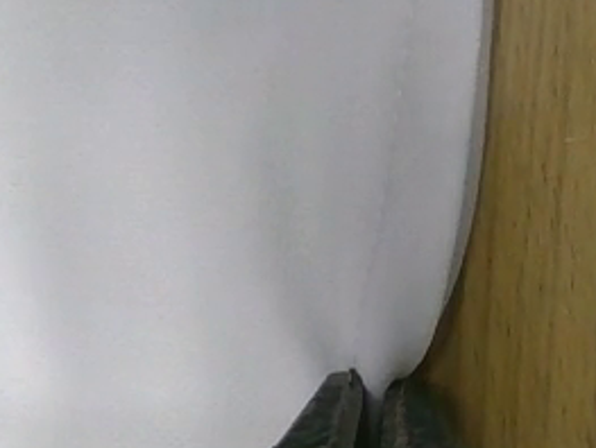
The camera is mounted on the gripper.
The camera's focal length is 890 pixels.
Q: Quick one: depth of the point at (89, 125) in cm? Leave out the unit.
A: 15.4
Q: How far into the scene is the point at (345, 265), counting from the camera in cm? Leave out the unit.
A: 14.7
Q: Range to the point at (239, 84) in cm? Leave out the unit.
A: 14.5
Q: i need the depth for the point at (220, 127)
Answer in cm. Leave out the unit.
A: 14.8
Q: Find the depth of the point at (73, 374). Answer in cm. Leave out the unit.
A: 16.4
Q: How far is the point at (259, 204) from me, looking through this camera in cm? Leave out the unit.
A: 14.8
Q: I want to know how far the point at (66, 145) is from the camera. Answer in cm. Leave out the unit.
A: 15.6
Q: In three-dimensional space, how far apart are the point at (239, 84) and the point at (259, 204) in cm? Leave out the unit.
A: 1.9
